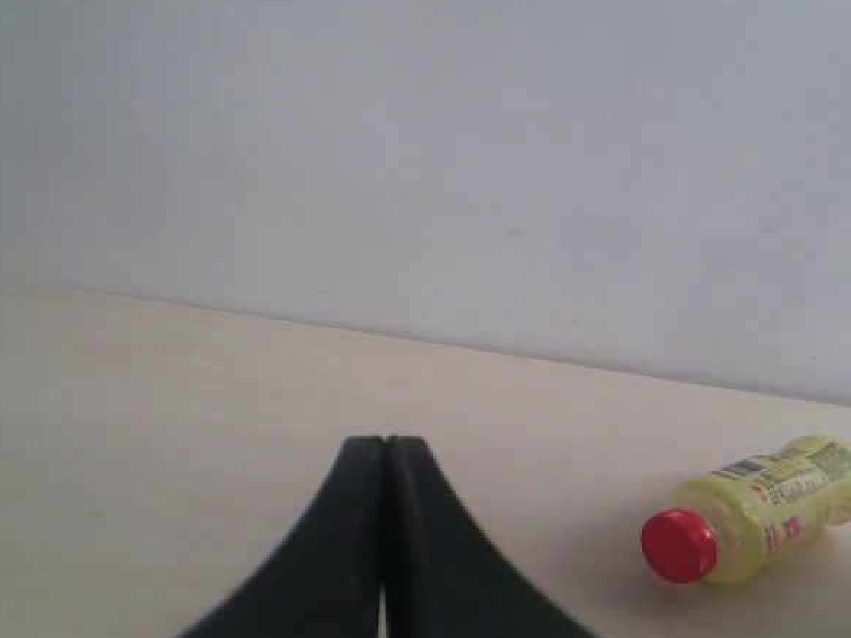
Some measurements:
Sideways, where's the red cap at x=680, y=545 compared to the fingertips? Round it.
From here, 17 cm to the right.
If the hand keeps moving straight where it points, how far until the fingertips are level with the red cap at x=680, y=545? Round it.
Around 24 cm to go.
